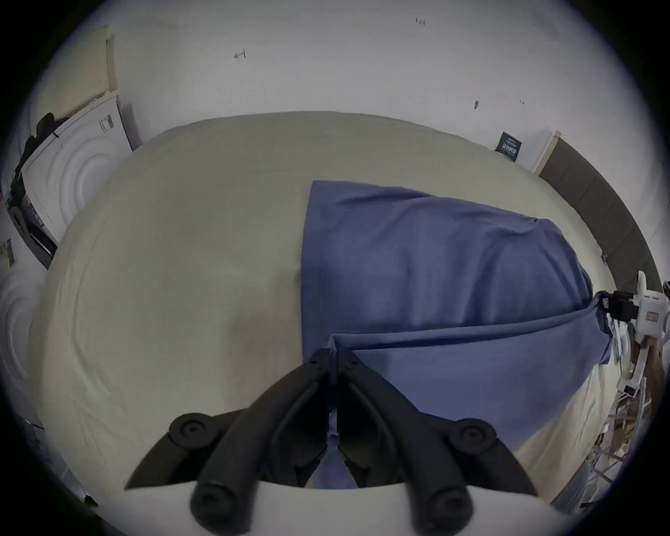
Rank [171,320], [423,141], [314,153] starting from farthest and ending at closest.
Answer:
[423,141] → [314,153] → [171,320]

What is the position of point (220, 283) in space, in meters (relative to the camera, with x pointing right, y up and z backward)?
(-0.103, -0.013, -0.158)

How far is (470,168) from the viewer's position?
38.9cm

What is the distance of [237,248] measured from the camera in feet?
0.593

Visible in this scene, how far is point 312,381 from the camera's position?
3.07 inches

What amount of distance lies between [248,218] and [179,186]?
0.631ft

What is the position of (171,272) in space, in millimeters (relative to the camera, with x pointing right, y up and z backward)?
(-169, -4, -158)

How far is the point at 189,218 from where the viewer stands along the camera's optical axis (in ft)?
0.665

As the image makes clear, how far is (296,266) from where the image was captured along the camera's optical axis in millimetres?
173

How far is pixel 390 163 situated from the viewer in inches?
12.53

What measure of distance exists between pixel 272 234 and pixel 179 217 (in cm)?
14.8

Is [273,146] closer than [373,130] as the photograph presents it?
Yes

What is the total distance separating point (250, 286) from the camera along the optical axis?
0.521 feet

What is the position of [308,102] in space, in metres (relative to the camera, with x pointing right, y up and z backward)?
(-0.104, 0.644, -0.582)

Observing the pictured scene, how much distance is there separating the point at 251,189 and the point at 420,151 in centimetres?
38.5

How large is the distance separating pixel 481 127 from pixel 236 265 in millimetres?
1108

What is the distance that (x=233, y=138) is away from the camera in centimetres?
37.7

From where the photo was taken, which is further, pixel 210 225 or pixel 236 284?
pixel 210 225

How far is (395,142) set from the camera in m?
0.404

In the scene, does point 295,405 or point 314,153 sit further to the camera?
point 314,153

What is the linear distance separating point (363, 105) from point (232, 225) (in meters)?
0.748

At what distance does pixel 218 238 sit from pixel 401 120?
2.696 feet

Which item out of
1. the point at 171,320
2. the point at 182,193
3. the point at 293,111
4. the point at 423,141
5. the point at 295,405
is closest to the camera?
the point at 295,405
